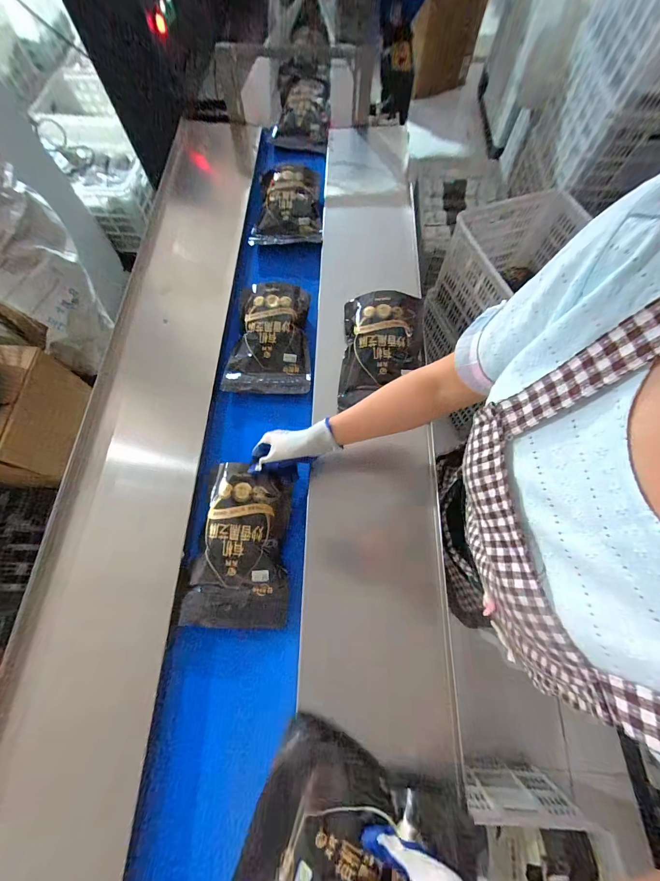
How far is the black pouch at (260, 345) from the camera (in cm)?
68.0
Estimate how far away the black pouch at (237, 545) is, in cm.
52.8
